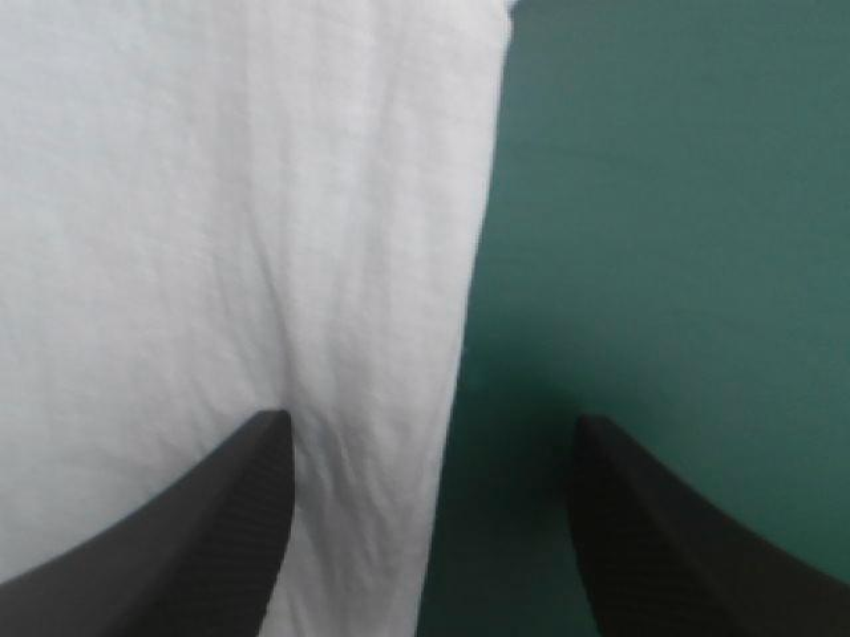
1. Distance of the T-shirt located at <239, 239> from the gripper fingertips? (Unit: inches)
2.1
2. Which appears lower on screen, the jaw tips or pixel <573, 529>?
pixel <573, 529>
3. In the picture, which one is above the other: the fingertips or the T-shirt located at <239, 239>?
the T-shirt located at <239, 239>
